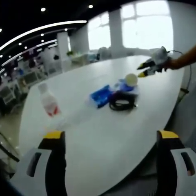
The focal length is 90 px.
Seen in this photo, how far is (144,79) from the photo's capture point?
562mm

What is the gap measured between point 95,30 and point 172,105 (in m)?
4.51

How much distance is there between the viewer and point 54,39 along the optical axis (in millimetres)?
4261

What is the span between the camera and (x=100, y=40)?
340.2 cm

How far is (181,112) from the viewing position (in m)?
0.21

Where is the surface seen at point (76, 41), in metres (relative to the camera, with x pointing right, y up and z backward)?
(-1.597, 3.741, -4.815)

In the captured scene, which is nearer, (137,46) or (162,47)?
(162,47)

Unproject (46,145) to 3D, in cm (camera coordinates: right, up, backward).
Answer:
(-5.6, -5.0, -7.0)

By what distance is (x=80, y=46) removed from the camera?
471.8cm

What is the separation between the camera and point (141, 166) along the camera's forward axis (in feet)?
0.50

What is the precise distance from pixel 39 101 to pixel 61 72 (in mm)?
1932

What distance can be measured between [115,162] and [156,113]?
0.24 m

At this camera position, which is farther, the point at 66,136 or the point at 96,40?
the point at 96,40

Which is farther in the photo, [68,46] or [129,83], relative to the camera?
[68,46]

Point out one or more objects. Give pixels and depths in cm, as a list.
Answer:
- bottle [49, 104]: 25.2 cm

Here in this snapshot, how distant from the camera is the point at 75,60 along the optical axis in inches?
154.26

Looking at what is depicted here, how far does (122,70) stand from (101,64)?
419 millimetres

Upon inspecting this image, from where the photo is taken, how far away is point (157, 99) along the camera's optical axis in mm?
347
